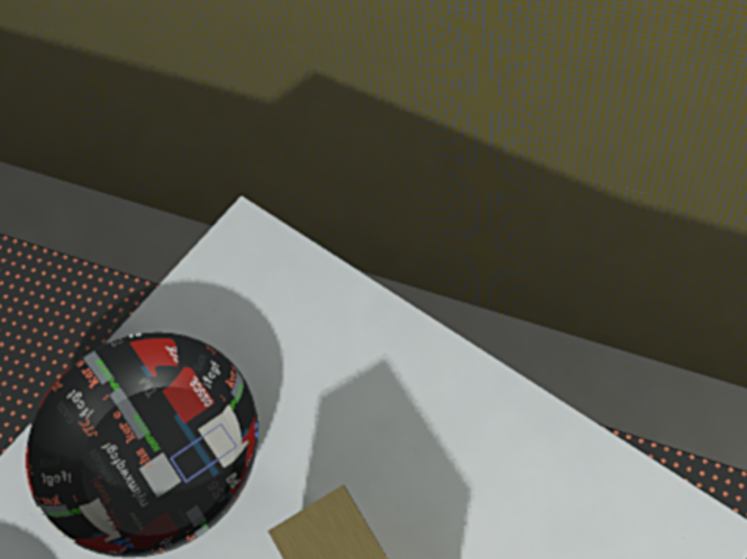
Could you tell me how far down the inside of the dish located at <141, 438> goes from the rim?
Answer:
4.0 centimetres.
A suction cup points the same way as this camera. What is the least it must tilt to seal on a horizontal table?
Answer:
28 degrees.
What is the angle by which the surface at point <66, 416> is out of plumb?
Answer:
32 degrees.
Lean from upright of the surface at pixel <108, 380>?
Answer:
36 degrees.
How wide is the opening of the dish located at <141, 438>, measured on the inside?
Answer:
14.4 centimetres.
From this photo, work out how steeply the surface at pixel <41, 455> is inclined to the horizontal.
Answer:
70 degrees.
